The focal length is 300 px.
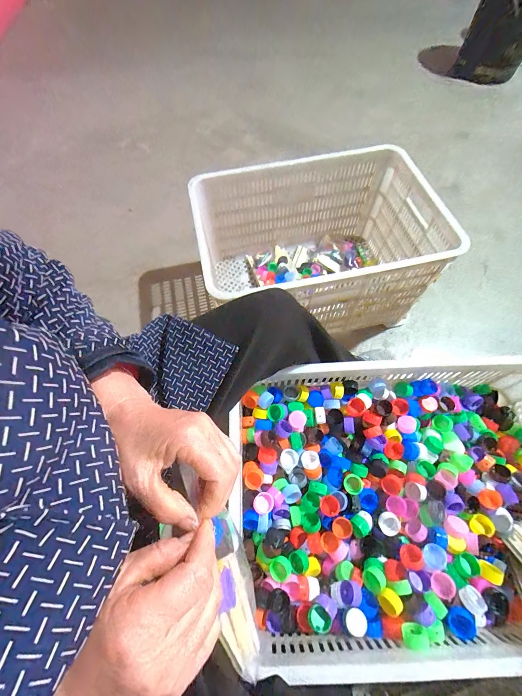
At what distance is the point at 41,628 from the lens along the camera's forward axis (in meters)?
0.139

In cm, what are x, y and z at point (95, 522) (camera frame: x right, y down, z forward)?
(-9.2, 9.7, 16.5)

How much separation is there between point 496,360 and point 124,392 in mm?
619

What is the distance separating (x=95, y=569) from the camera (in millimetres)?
162

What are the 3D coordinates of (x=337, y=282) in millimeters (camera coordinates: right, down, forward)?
(168, -142, 644)

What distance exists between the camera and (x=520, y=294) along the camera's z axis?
0.983 m

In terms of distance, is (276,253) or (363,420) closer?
(363,420)

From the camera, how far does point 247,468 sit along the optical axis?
1.753 ft

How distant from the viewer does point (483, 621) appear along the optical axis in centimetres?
42.8

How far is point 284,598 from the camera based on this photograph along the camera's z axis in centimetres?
46.4

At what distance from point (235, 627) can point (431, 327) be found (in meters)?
0.975

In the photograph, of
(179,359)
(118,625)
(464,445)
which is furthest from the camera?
(464,445)

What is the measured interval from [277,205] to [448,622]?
971mm

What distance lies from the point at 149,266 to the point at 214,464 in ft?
3.344

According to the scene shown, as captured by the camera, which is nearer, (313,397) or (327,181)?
(313,397)

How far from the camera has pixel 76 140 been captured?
4.126ft

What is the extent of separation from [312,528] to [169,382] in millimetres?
352

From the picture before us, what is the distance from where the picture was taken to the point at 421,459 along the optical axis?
540mm

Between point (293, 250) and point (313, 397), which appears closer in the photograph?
point (313, 397)

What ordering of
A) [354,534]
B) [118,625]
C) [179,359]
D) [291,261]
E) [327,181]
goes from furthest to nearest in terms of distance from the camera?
[291,261] → [327,181] → [354,534] → [179,359] → [118,625]

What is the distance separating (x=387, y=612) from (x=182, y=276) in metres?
0.976

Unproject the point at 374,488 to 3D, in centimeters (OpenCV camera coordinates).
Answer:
(20.7, 25.7, 53.9)

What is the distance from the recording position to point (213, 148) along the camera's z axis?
4.901 feet
